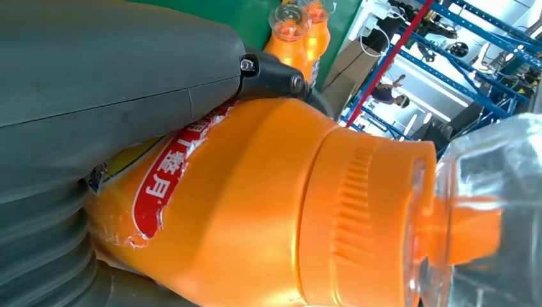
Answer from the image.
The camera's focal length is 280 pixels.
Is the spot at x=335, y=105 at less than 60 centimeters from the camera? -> No.
